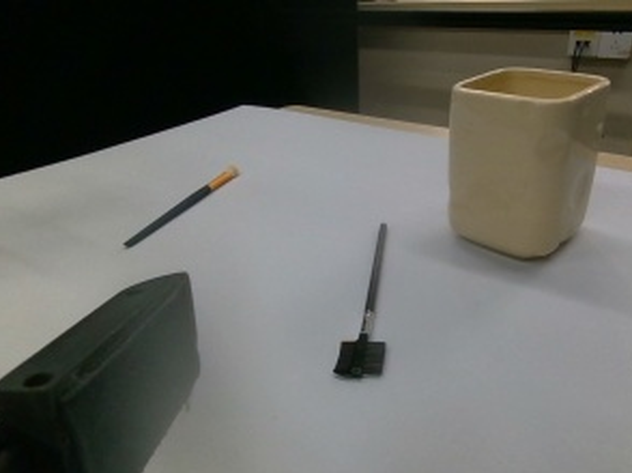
Which side of centre would the cup appear on in a copy of this photo wrongly mirrored left-to-right twice, left or right?
Answer: right
In normalised coordinates running from -1 at the right edge to +1 at the left edge, is the cup's horizontal coordinate negative or positive?
Answer: negative
